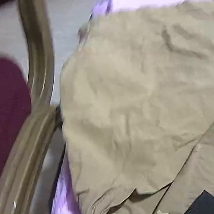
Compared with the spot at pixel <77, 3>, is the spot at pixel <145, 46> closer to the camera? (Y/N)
Y
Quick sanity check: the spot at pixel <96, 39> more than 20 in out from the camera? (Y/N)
N
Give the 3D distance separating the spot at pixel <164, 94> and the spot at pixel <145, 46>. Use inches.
That's roughly 3.3 in.
